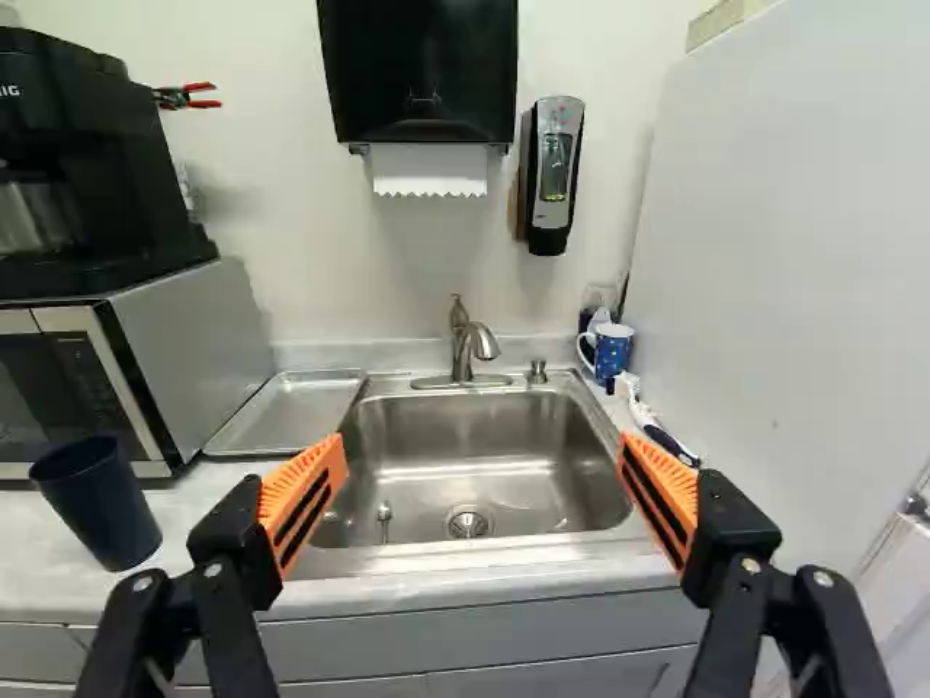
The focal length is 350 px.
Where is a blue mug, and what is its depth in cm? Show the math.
Position in the image: (612, 338)
Endpoints: (595, 328), (624, 368)
Size in the image = √((624 − 595)² + (368 − 328)²) = 49 px
Real size ≈ 11.8 cm
Depth = focal length × real size / size in the image = 350 × 11.8 / 49 = 84.3 cm
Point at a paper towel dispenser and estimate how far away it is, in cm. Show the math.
Position in the image: (422, 71)
Endpoints: (327, 76), (515, 76)
Size in the image = 515 − 327 = 188 px
Real size ≈ 28.6 cm
Depth = focal length × real size / size in the image = 350 × 28.6 / 188 = 53.2 cm
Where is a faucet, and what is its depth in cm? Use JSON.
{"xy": [472, 338], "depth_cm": 67.7}
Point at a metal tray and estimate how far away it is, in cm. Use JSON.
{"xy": [301, 406], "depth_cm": 80.4}
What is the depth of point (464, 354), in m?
0.828
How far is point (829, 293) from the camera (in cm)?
38.5
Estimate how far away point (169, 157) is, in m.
0.594
